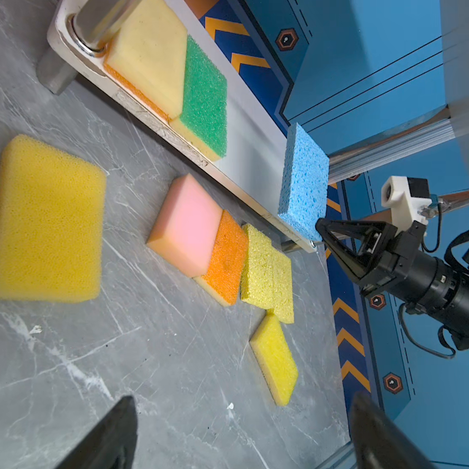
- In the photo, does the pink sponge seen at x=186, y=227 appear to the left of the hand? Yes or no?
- yes
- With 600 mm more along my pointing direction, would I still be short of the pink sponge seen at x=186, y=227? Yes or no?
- no
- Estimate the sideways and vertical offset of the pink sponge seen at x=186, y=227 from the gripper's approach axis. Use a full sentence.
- The sideways and vertical offset from the gripper's axis to the pink sponge seen at x=186, y=227 is 63 mm left and 39 mm down.
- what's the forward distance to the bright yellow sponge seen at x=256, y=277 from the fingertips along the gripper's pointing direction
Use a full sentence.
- Along the gripper's pointing direction, the bright yellow sponge seen at x=256, y=277 lies ahead of the fingertips by 327 mm.
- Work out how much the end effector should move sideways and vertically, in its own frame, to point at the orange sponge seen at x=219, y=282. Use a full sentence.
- The alignment correction needed for the orange sponge seen at x=219, y=282 in gripper coordinates is 28 mm left and 116 mm down.
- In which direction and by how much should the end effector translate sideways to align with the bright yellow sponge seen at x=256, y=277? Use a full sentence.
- The lateral shift required before the jaws line up with the bright yellow sponge seen at x=256, y=277 is 24 mm right.
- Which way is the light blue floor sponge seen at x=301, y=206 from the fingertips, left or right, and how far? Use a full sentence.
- Lining my fingers up with the light blue floor sponge seen at x=301, y=206 takes a sideways move of 70 mm right.
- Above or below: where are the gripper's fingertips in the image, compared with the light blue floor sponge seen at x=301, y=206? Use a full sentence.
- In the image, the gripper's fingertips are below the light blue floor sponge seen at x=301, y=206.
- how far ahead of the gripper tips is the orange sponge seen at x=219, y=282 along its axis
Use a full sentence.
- The orange sponge seen at x=219, y=282 lies ahead of the gripper tips, along the gripper axis, by 253 mm.
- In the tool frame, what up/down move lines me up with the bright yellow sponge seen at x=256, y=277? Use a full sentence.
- The up/down move of the end effector in its own frame that lines it up with the bright yellow sponge seen at x=256, y=277 is 155 mm down.
